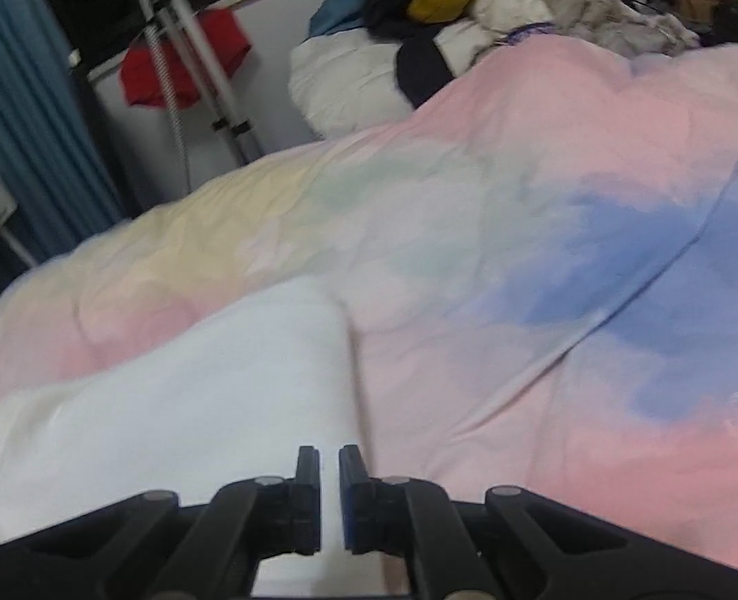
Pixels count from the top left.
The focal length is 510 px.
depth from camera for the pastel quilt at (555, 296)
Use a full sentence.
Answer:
The pastel quilt at (555, 296) lies at roughly 0.302 m from the camera.
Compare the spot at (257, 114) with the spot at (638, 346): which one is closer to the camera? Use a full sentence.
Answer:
Weighing the spot at (257, 114) against the spot at (638, 346) for camera distance, the nearer is the spot at (638, 346).
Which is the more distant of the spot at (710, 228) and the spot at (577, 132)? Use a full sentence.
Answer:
Between the spot at (710, 228) and the spot at (577, 132), the greater distance from the camera belongs to the spot at (577, 132).
